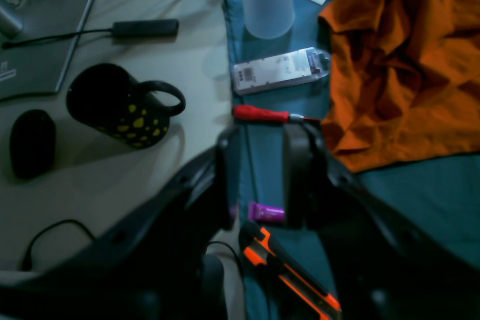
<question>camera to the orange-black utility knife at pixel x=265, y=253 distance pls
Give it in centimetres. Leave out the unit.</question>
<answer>28.9</answer>
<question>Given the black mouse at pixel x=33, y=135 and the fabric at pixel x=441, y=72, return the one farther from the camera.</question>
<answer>black mouse</answer>
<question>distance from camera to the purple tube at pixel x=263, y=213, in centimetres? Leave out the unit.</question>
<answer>30.6</answer>
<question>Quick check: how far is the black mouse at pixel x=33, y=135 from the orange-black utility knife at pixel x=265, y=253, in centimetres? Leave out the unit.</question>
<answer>39.1</answer>
